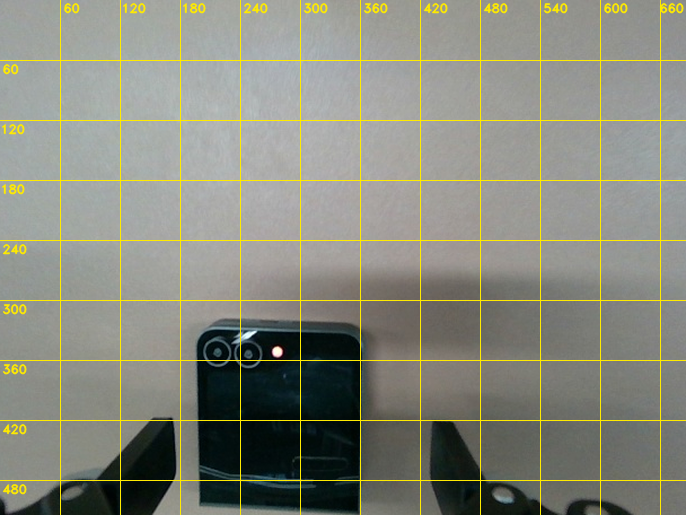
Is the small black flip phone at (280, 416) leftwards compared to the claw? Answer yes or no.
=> Yes
